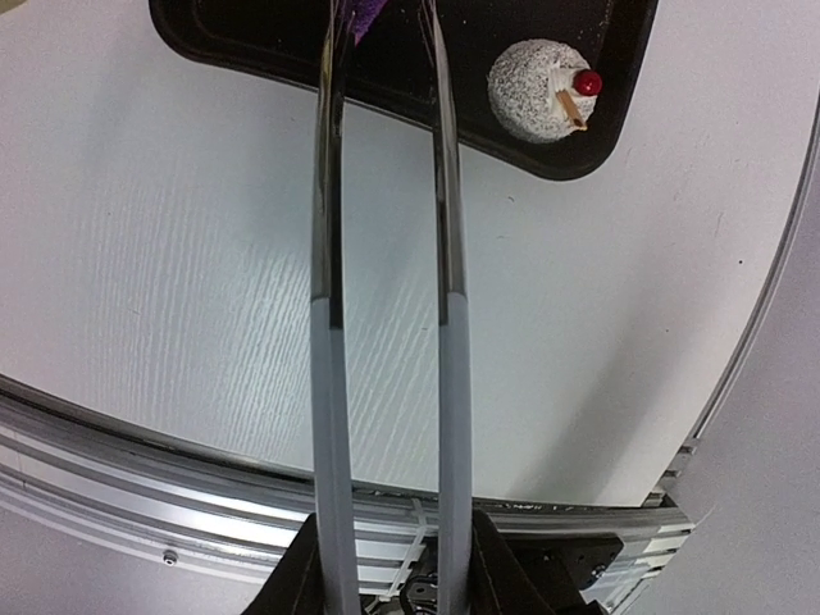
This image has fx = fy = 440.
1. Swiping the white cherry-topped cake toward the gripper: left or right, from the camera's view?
Left
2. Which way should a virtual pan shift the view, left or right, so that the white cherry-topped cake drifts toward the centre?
Right
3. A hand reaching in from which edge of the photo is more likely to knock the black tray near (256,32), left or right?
Left
